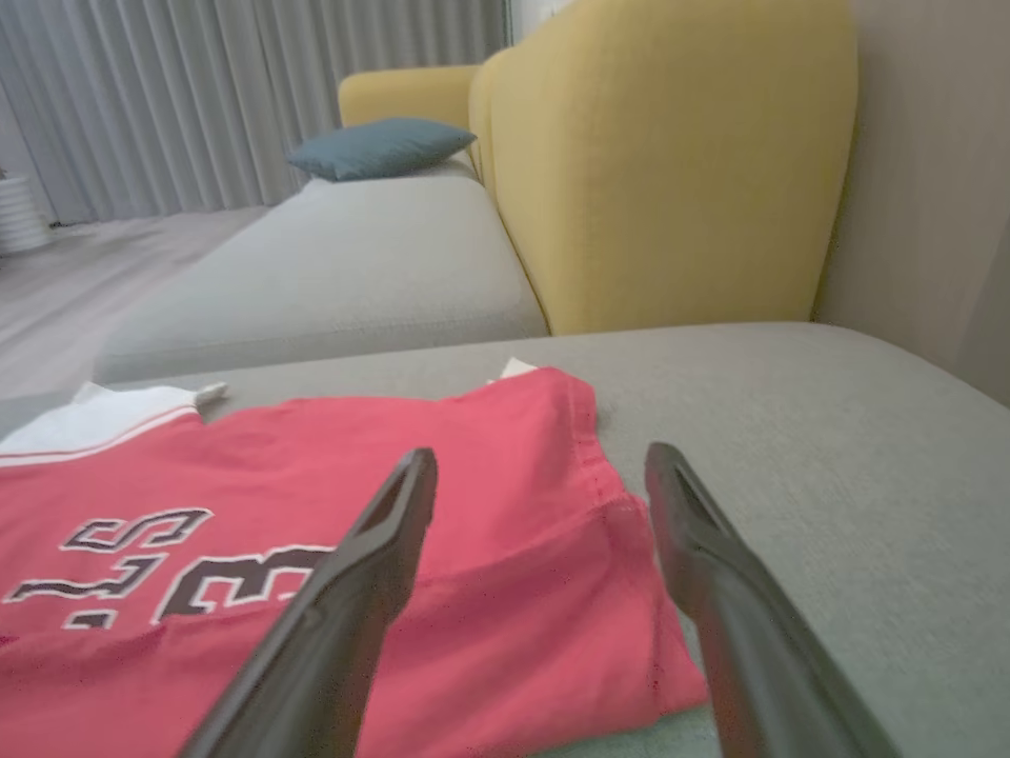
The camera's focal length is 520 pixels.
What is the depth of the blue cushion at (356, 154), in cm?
168.2
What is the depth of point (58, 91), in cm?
292.4
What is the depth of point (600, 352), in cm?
43.0
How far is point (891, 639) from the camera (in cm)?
20.2
